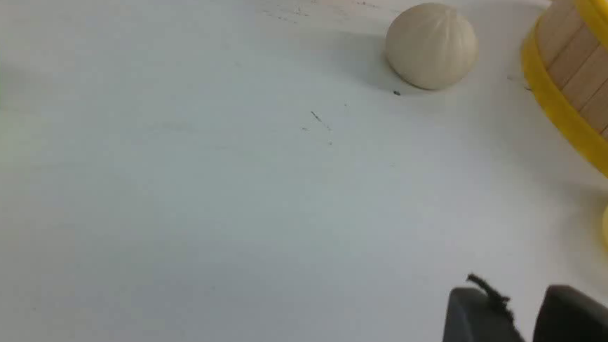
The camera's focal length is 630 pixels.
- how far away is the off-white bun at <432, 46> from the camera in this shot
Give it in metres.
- 0.344 metres
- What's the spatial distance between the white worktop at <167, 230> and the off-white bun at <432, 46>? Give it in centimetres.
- 18.4 centimetres
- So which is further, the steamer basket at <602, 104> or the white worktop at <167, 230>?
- The steamer basket
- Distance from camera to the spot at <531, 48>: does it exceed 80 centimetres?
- Nope
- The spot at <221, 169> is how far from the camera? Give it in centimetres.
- 26.8 centimetres
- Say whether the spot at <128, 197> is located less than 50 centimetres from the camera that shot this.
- Yep
